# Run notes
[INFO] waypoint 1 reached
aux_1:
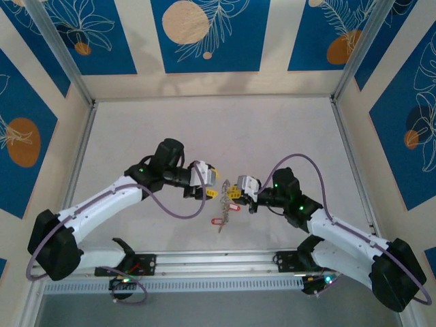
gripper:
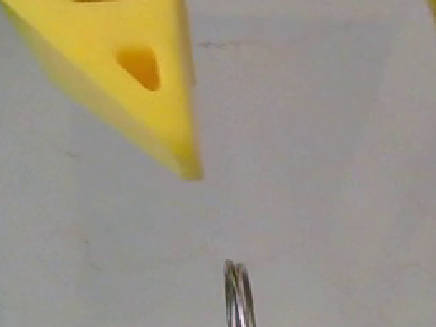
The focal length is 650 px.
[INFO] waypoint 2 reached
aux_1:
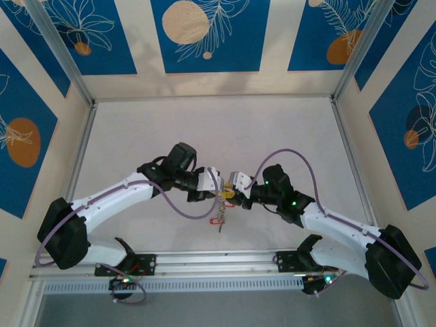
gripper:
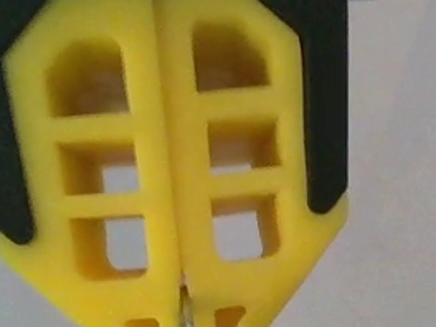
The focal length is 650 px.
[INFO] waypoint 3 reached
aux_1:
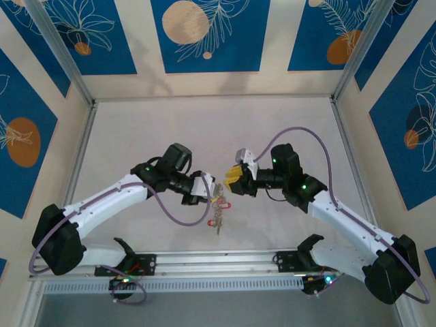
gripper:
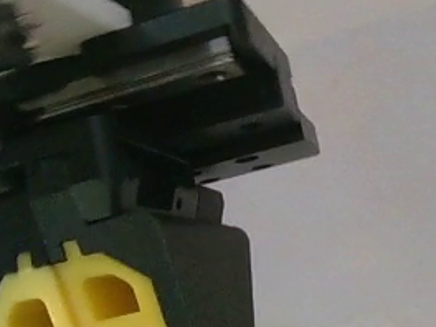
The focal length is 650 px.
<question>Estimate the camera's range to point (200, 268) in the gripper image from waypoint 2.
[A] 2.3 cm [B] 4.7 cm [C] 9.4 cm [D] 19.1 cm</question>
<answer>[C] 9.4 cm</answer>
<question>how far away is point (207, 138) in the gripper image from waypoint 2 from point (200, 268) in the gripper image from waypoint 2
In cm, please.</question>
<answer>1.9 cm.</answer>
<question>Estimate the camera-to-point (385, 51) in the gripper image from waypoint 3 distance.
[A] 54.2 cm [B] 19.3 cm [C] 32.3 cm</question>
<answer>[A] 54.2 cm</answer>
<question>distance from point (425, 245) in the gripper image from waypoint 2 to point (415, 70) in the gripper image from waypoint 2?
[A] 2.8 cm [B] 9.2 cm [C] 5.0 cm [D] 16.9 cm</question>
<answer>[D] 16.9 cm</answer>
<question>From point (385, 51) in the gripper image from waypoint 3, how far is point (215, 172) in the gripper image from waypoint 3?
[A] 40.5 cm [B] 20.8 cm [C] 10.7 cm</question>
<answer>[A] 40.5 cm</answer>
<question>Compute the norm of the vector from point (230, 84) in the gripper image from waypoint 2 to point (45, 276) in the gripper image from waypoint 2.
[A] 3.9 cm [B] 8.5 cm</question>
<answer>[A] 3.9 cm</answer>
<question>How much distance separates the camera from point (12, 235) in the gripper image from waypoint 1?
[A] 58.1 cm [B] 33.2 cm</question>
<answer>[B] 33.2 cm</answer>
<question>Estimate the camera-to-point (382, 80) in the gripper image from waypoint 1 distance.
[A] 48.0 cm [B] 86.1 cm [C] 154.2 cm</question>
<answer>[A] 48.0 cm</answer>
